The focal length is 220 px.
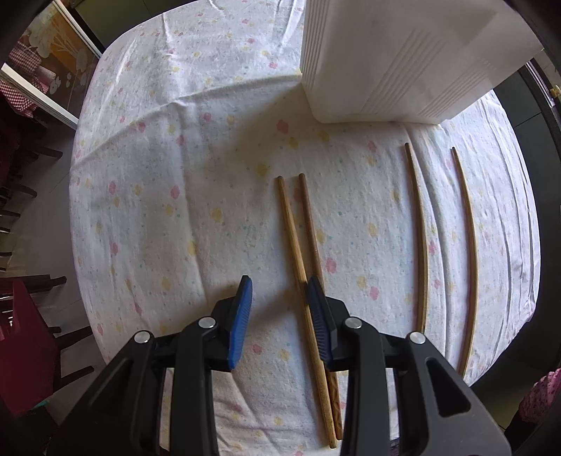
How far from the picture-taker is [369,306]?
13.3cm

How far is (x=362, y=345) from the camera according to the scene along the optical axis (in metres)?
0.063

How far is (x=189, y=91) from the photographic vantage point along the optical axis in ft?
0.468

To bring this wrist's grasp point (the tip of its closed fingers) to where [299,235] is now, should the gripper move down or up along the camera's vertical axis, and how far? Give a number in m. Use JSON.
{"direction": "up", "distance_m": 0.031}

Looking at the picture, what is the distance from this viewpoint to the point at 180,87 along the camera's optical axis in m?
0.143

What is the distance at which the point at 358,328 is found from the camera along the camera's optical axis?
72 mm

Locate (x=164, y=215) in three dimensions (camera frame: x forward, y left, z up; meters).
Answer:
(0.135, 0.079, 0.010)

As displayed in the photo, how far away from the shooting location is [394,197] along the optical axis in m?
0.139

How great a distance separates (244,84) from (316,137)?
75mm

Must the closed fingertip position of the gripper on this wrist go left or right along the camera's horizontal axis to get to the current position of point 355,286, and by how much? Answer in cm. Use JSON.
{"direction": "right", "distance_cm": 5.2}

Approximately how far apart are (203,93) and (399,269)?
0.202 metres

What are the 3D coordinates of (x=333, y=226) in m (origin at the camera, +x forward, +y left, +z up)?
(0.137, -0.035, 0.002)

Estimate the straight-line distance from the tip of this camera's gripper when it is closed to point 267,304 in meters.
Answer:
0.015

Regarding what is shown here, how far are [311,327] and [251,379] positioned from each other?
2.33 inches

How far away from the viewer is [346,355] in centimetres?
6.4

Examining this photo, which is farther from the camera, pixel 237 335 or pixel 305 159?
pixel 305 159

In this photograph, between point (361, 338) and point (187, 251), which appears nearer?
point (361, 338)

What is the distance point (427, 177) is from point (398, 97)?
7.1 centimetres

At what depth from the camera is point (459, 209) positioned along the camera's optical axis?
5.54 inches

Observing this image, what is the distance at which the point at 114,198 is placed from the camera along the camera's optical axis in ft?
0.444

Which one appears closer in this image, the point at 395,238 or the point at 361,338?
the point at 361,338

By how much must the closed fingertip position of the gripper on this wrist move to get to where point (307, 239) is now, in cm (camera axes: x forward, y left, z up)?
(0.5, -1.8, 2.9)

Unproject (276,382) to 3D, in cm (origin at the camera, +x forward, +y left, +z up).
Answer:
(12.7, 0.2, -11.0)

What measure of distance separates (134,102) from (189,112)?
71mm

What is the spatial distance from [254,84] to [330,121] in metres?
0.069
